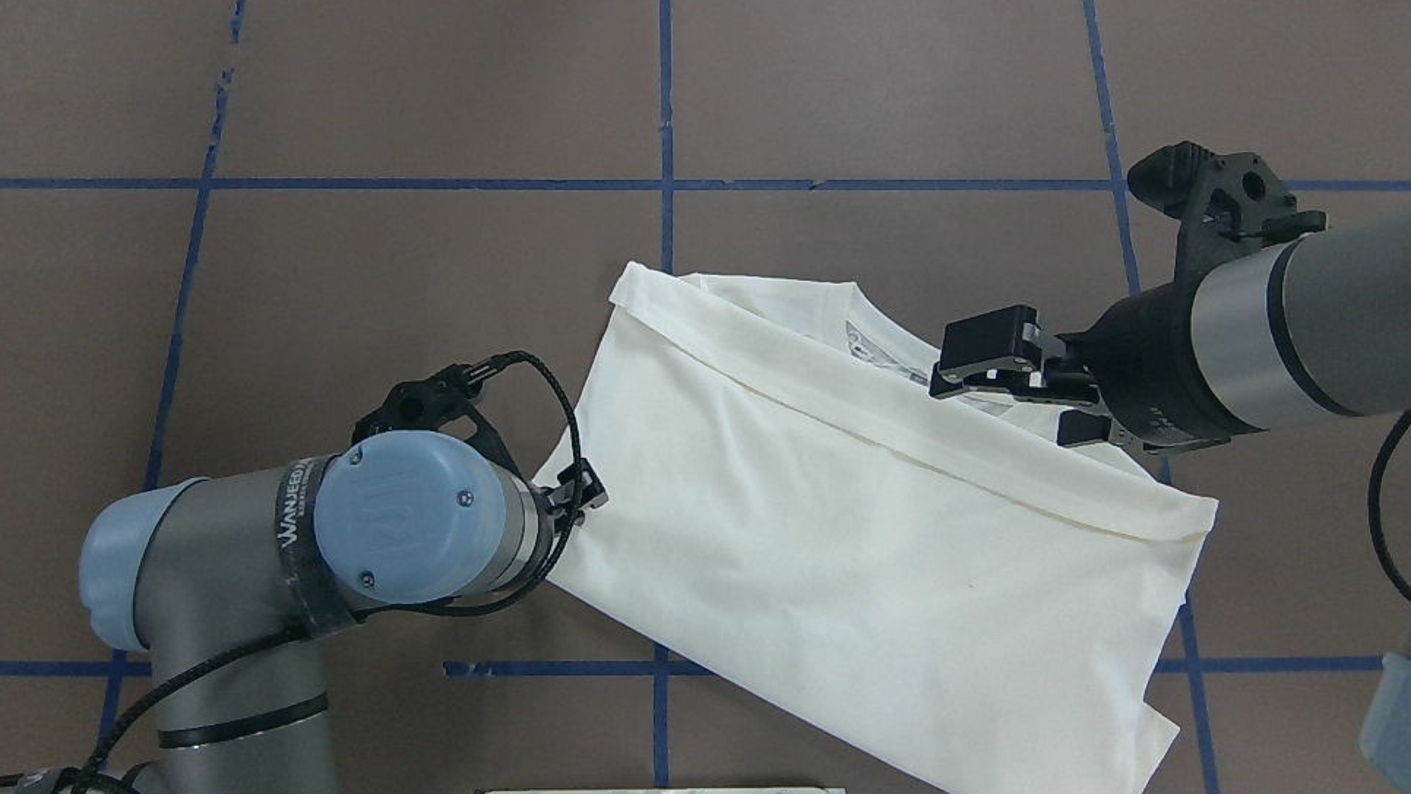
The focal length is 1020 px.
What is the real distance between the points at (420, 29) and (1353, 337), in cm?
81.0
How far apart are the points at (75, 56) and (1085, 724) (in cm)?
101.8
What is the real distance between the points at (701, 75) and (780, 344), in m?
0.273
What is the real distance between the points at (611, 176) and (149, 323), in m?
0.406
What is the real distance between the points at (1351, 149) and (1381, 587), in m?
0.391
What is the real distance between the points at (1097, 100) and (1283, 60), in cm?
18.3
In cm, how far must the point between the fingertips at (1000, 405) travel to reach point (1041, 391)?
8.3
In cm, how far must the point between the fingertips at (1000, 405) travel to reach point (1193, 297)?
18.0
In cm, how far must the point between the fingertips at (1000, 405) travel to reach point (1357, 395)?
23.5
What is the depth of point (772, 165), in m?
0.902
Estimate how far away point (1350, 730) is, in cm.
74.9
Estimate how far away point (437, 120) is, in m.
0.926
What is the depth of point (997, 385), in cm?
54.5
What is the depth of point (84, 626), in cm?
76.1
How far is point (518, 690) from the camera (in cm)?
75.3
